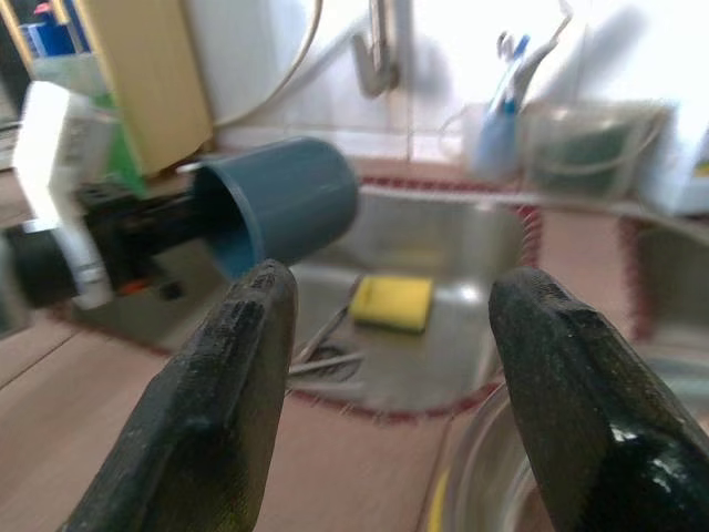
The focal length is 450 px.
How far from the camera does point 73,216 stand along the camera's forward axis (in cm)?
22.8

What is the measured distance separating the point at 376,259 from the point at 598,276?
29.3cm

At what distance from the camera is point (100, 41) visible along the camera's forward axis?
479mm

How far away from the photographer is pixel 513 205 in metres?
0.466

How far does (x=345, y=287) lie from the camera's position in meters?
0.608

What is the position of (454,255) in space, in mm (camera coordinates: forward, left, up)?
(535, -119, 8)

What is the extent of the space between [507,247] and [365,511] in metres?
0.324

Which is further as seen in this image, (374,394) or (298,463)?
(374,394)

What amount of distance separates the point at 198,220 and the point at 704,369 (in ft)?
0.909

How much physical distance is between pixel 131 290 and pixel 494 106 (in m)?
0.384

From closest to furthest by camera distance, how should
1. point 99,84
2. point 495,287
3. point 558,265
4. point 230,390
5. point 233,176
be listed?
point 230,390
point 495,287
point 233,176
point 558,265
point 99,84

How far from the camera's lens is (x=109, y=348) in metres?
0.326

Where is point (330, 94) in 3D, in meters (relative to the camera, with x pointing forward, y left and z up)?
(0.593, 0.034, 0.223)

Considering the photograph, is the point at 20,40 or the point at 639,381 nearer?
the point at 639,381

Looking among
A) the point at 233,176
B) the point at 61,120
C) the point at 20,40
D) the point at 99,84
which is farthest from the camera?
the point at 20,40

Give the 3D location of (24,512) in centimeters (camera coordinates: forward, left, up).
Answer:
(22.6, 16.8, -12.7)

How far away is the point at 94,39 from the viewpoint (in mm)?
474

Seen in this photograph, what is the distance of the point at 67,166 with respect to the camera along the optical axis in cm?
21.8

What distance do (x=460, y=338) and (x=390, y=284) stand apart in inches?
4.47

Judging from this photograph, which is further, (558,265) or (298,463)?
(558,265)

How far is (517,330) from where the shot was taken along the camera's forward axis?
0.284ft

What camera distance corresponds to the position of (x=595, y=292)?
334 mm

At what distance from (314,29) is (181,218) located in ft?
1.108
